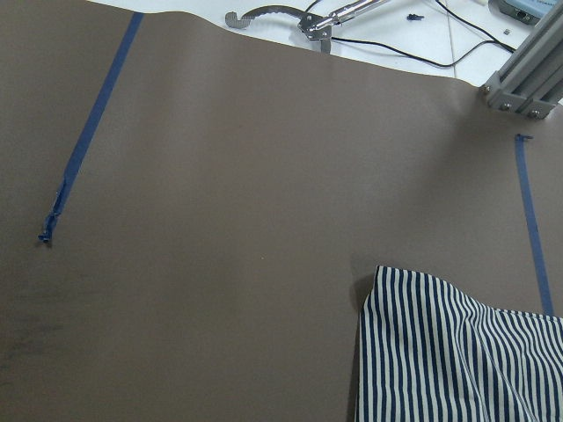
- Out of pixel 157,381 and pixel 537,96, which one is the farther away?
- Pixel 537,96 is further away.
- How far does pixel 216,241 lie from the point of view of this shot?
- Approximately 0.314 meters.
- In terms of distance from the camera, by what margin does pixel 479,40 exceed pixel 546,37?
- It's 0.301 meters farther away.
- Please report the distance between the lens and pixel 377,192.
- It's 0.359 meters away.
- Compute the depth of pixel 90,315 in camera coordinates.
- Close to 0.274 meters.
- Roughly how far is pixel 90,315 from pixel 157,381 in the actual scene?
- The distance is about 0.063 meters.
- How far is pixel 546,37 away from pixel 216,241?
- Just about 0.332 meters.
